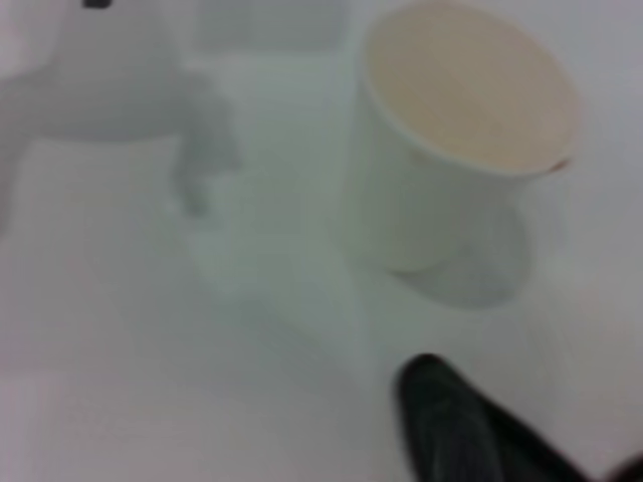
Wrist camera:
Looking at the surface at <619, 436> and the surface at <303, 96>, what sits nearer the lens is the surface at <619, 436>.
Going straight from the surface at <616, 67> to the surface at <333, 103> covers 189mm.
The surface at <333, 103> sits 303mm from the camera.
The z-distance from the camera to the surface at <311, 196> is 273mm.
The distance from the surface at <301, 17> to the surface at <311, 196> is 115mm.
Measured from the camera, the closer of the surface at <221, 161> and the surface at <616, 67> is the surface at <221, 161>.
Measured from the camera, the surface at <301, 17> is 329mm away.
